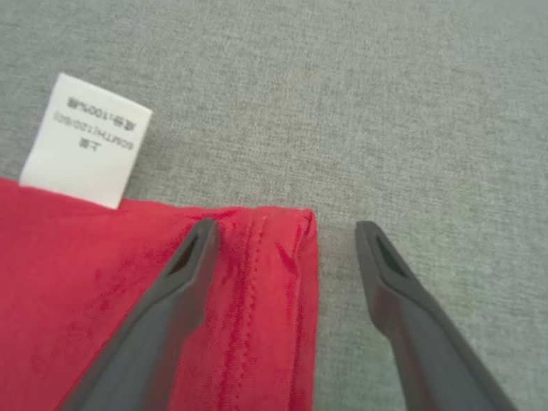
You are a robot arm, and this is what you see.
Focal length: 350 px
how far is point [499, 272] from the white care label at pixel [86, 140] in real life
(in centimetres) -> About 13.0 cm.
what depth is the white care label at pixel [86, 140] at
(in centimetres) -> About 9.5 cm.
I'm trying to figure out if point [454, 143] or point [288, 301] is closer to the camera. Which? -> Point [288, 301].
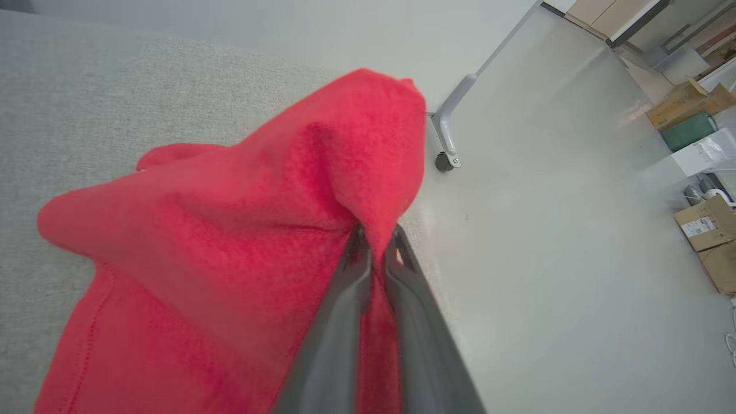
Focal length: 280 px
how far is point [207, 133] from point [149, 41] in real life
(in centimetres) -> About 12.8 cm.
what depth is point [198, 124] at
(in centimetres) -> About 24.8 cm.
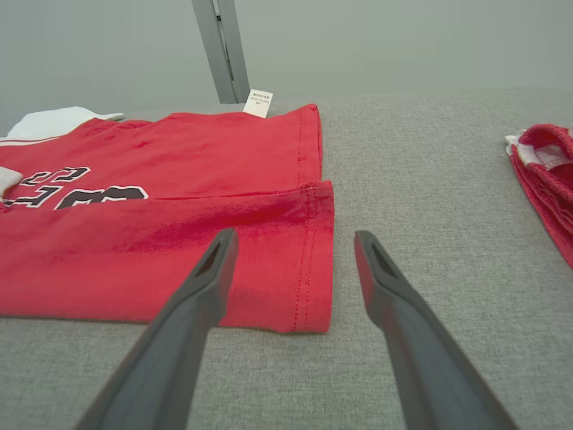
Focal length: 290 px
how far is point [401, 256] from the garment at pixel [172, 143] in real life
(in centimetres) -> About 23.7 cm.
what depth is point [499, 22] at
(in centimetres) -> About 53.5 cm.
